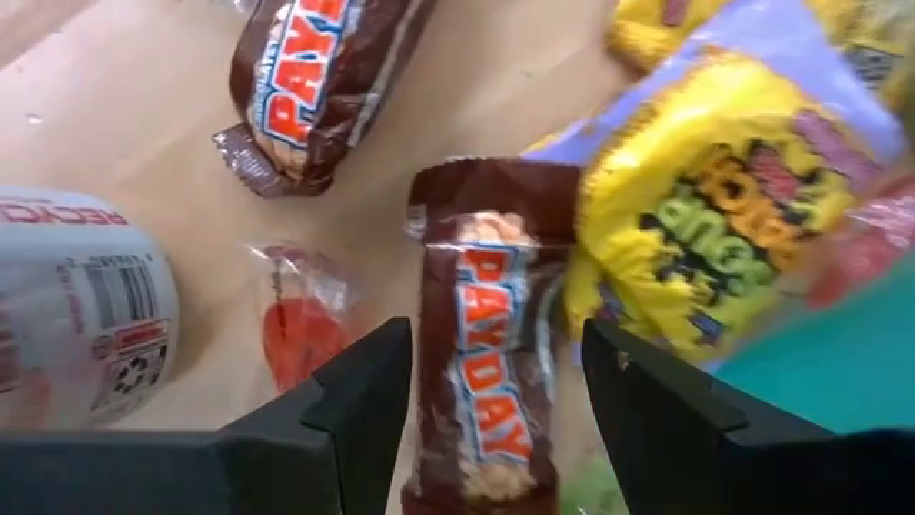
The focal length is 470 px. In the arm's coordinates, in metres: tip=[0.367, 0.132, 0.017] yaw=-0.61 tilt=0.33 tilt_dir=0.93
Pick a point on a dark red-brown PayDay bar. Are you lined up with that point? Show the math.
Dark red-brown PayDay bar: pixel (479, 344)
Where the gripper would land: (503, 341)
Error right in the image ≈ -0.006 m
Error up in the image ≈ 0.000 m
Image right, in the arm's axes = (cos(yaw), sin(yaw)) = (cos(-0.61), sin(-0.61)) = (0.820, -0.573)
Image up, in the arm's axes = (-sin(yaw), cos(yaw)) = (0.573, 0.820)
Move = error right · image right + error up · image up = -0.006 · (0.820, -0.573) + 0.000 · (0.573, 0.820) = (-0.005, 0.003) m
Goal = tip + move = (0.367, 0.132) + (-0.005, 0.003) = (0.362, 0.135) m
Length of the move = √((-0.005)² + 0.003²) = 0.006 m
Lined up (within 0.02 m)? 0.006 < 0.02, so yes
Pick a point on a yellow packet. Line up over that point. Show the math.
Yellow packet: pixel (701, 215)
Where the gripper would land: (503, 341)
Error right in the image ≈ 0.043 m
Error up in the image ≈ 0.029 m
Image right, in the arm's axes = (cos(yaw), sin(yaw)) = (cos(-0.61), sin(-0.61)) = (0.820, -0.573)
Image up, in the arm's axes = (-sin(yaw), cos(yaw)) = (0.573, 0.820)
Move = error right · image right + error up · image up = 0.043 · (0.820, -0.573) + 0.029 · (0.573, 0.820) = (0.052, -0.001) m
Goal = tip + move = (0.367, 0.132) + (0.052, -0.001) = (0.419, 0.131) m
Length of the move = √(0.052² + (-0.001)²) = 0.052 m
Lined up before the move (within 0.02 m)? 0.052 ≥ 0.02, so no
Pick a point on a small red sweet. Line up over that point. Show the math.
Small red sweet: pixel (293, 306)
Where the gripper would land: (503, 341)
Error right in the image ≈ -0.055 m
Error up in the image ≈ 0.007 m
Image right, in the arm's axes = (cos(yaw), sin(yaw)) = (cos(-0.61), sin(-0.61)) = (0.820, -0.573)
Image up, in the arm's axes = (-sin(yaw), cos(yaw)) = (0.573, 0.820)
Move = error right · image right + error up · image up = -0.055 · (0.820, -0.573) + 0.007 · (0.573, 0.820) = (-0.041, 0.037) m
Goal = tip + move = (0.367, 0.132) + (-0.041, 0.037) = (0.326, 0.169) m
Length of the move = √((-0.041)² + 0.037²) = 0.055 m
Lined up before the move (within 0.02 m)? 0.055 ≥ 0.02, so no
